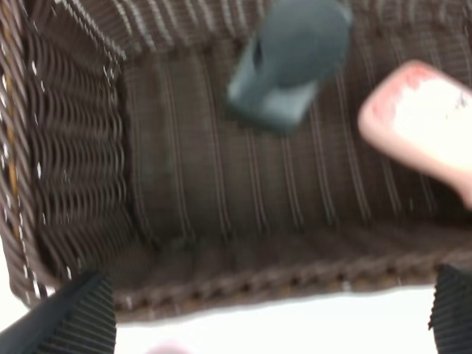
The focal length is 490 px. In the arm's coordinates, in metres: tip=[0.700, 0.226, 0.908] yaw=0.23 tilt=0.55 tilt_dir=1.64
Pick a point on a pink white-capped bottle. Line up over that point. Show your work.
Pink white-capped bottle: at (442, 132)
Going straight down, the gripper lands at: (244, 258)
Gap right in the picture: about 0.105 m
Gap up in the picture: about 0.063 m
Picture right, in the arm's axes = (cos(yaw), sin(yaw)) = (cos(0.23), sin(0.23)) = (0.974, 0.228)
Picture up, in the arm's axes = (-sin(yaw), cos(yaw)) = (-0.228, 0.974)
Move = gap right * picture right + gap up * picture up = 0.105 * (0.974, 0.228) + 0.063 * (-0.228, 0.974) = (0.088, 0.085) m
Goal = tip + move = (0.700, 0.226) + (0.088, 0.085) = (0.788, 0.311) m
Distance to move = sqrt(0.088^2 + 0.085^2) = 0.122 m
Already lined up (within 0.02 m)? 0.122 >= 0.02, so no
